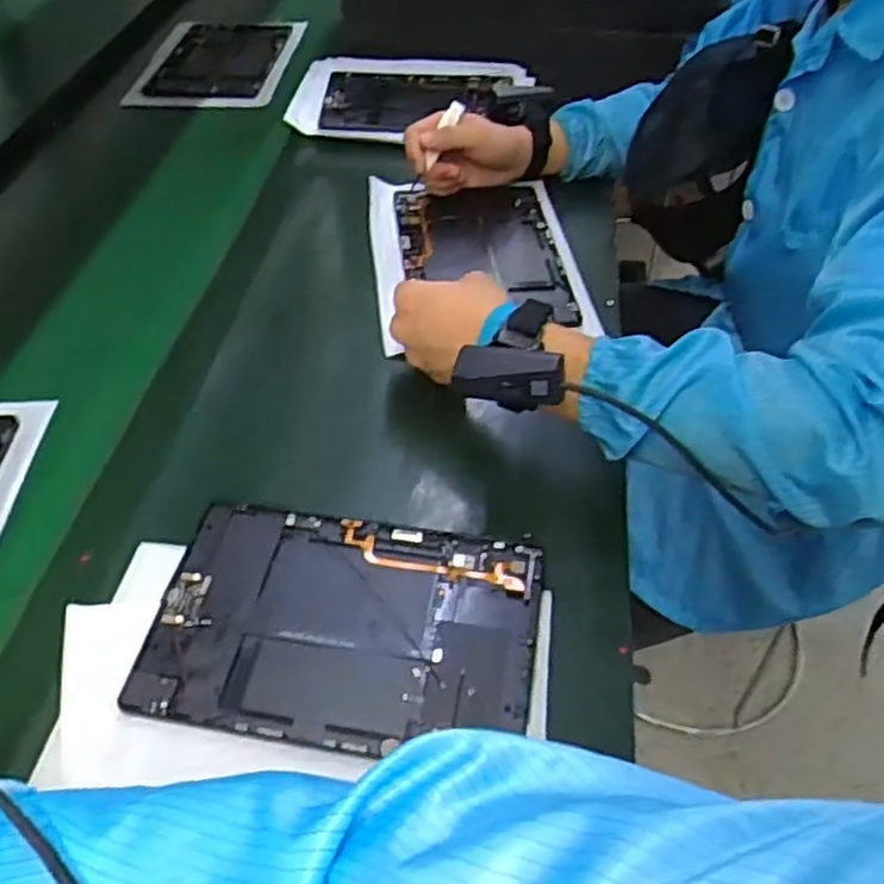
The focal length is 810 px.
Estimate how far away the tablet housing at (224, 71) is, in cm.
112.6
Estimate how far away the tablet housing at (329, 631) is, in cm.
50.5
